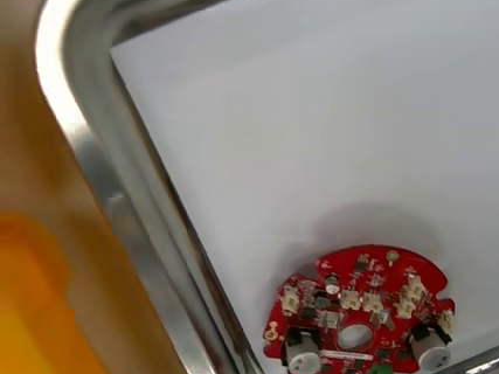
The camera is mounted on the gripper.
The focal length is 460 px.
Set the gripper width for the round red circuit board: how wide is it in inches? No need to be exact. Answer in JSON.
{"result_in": 3}
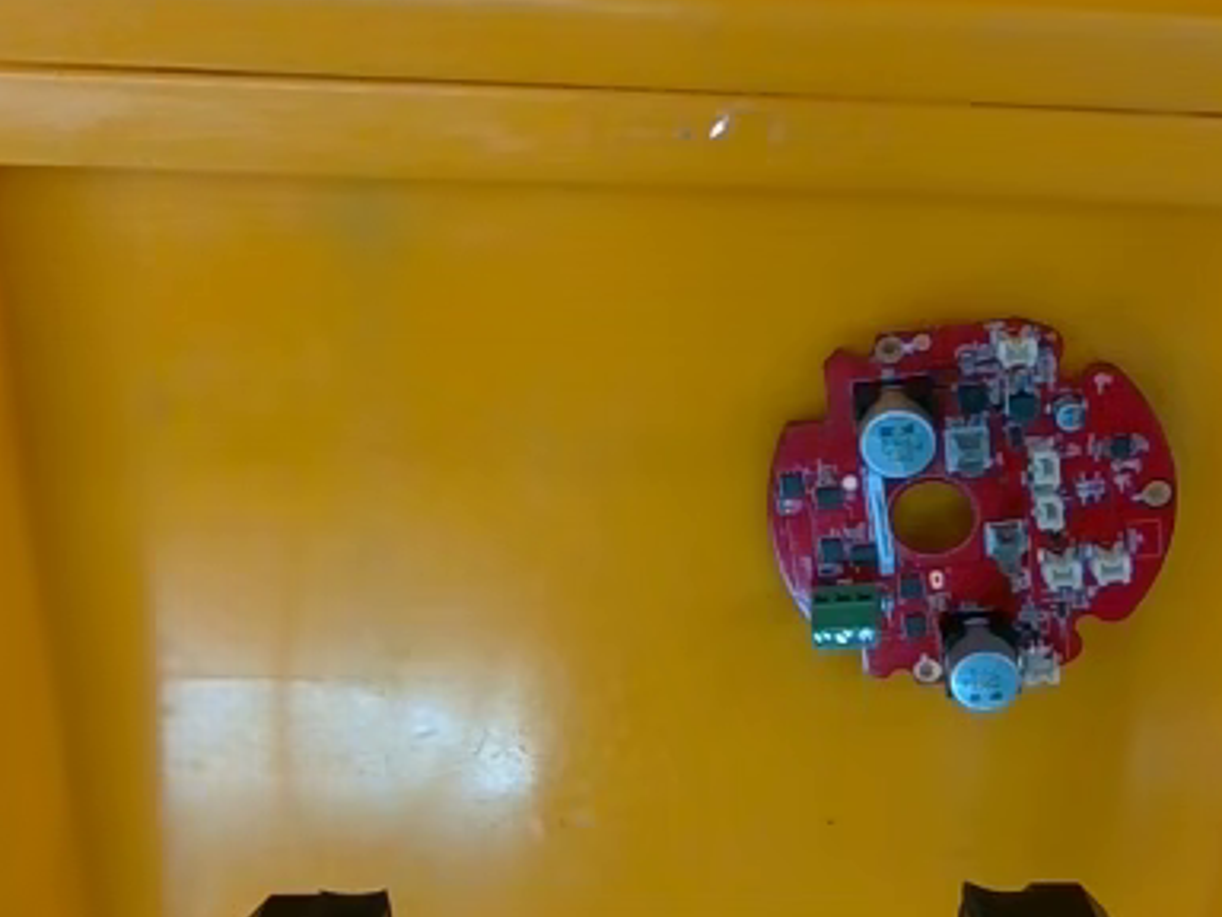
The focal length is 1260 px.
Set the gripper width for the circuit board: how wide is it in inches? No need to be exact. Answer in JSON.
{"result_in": 4}
